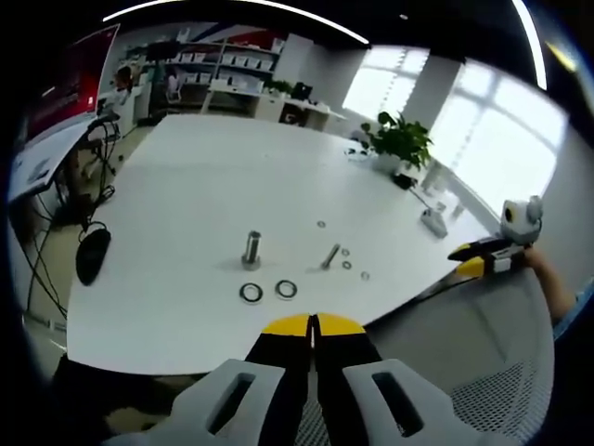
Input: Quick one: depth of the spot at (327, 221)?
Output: Approximately 483 mm.
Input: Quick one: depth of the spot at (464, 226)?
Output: Approximately 966 mm.
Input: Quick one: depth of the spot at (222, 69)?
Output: Approximately 3375 mm.
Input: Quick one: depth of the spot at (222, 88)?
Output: Approximately 2054 mm.
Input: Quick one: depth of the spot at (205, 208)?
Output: Approximately 373 mm.
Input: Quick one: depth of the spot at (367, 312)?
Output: Approximately 316 mm.
